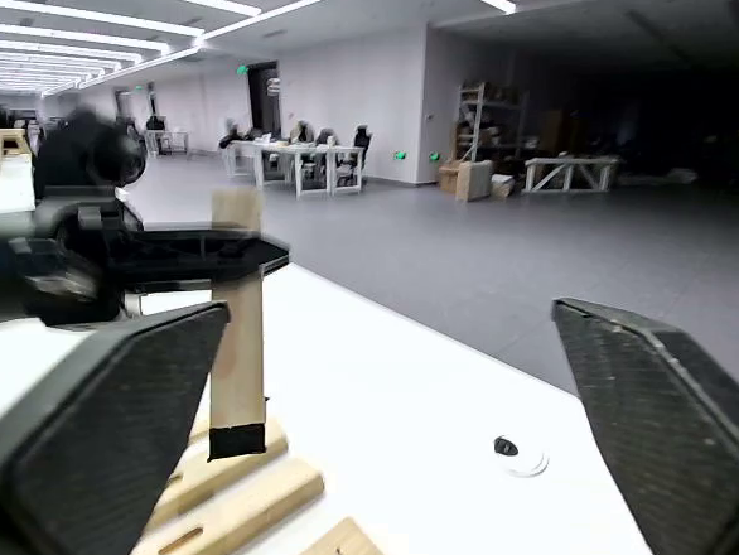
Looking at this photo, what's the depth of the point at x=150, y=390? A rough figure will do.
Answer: 7 cm
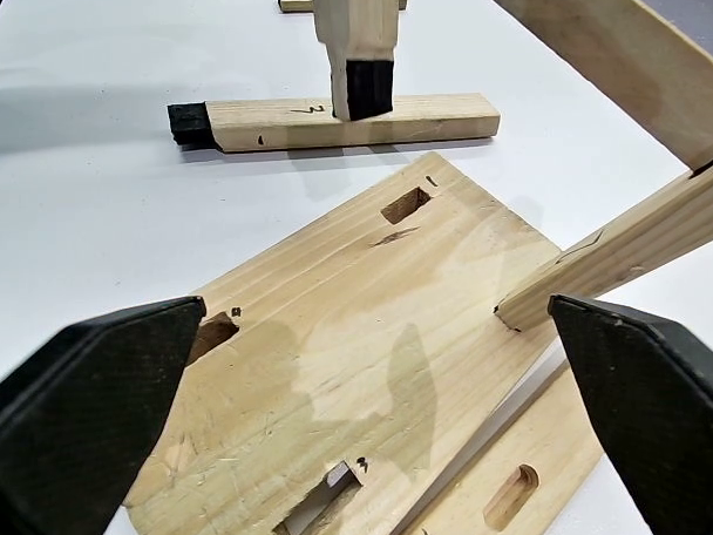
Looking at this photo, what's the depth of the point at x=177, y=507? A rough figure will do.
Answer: 13 cm
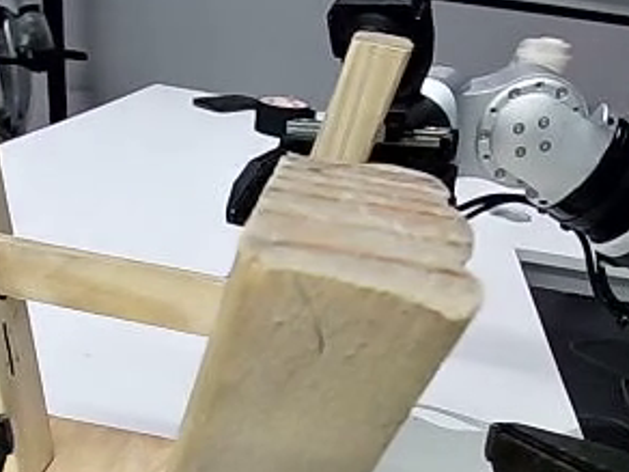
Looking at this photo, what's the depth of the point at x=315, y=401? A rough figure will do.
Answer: 7 cm
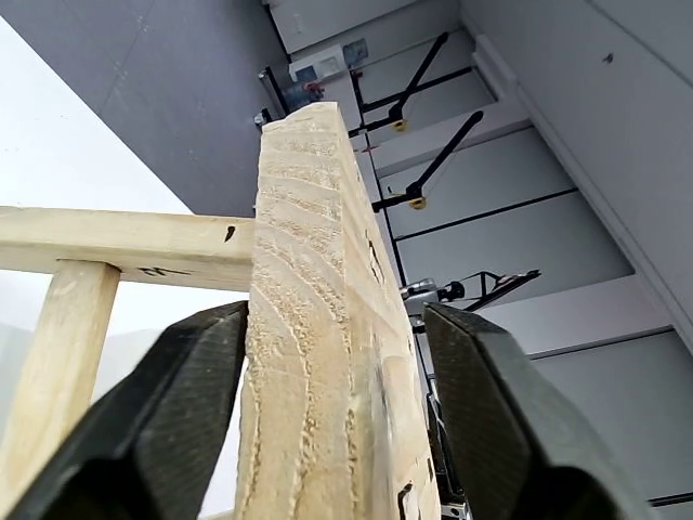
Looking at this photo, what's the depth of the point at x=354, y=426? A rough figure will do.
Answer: 7 cm
